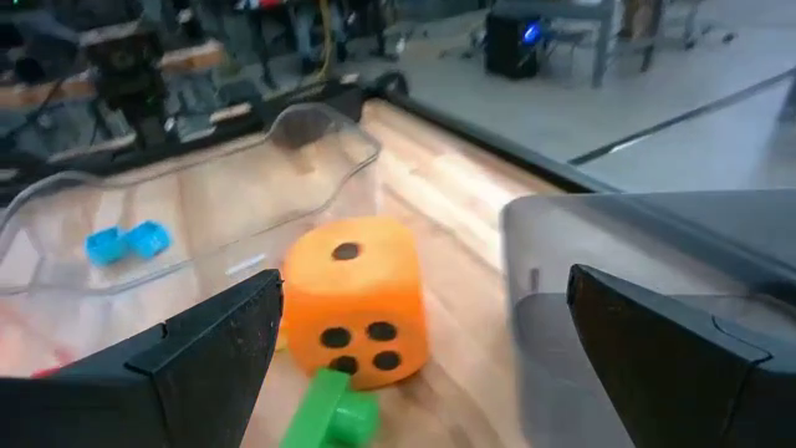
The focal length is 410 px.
**Need to align with the orange dotted die seen at x=355, y=315: what's my horizontal and vertical correction?**
Relative to where the gripper currently aims, the orange dotted die seen at x=355, y=315 lies 3.2 centimetres left and 6.6 centimetres down.

